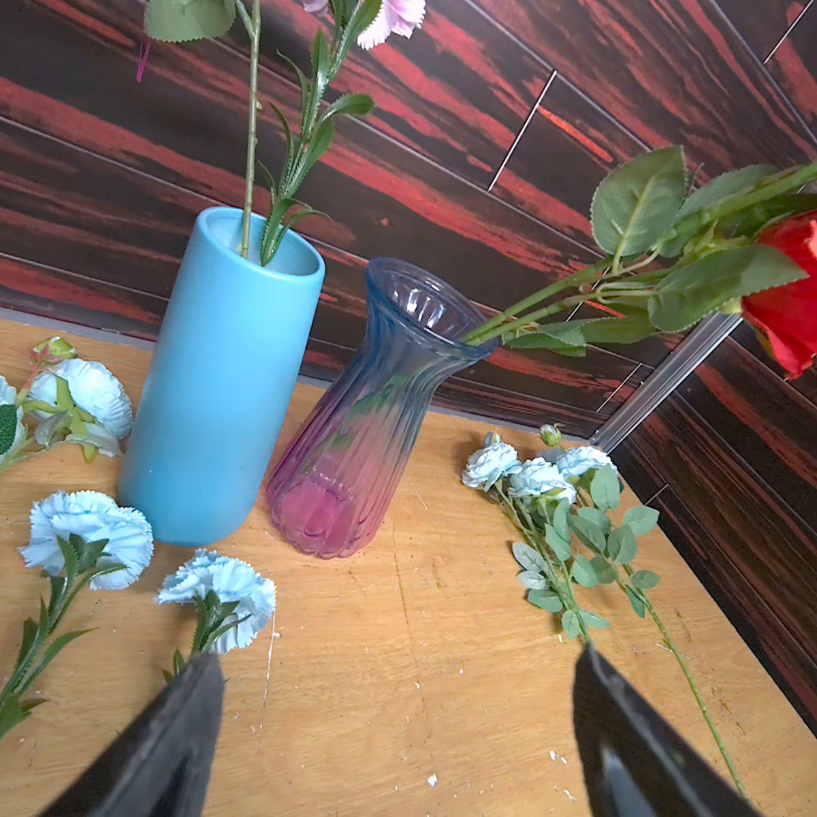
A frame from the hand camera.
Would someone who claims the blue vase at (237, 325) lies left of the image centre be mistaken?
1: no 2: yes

1

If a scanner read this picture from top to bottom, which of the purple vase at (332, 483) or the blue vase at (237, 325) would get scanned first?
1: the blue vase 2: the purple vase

1

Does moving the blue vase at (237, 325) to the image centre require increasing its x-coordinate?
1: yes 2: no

1

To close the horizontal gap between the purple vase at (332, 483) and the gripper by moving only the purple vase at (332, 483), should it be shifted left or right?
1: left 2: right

2

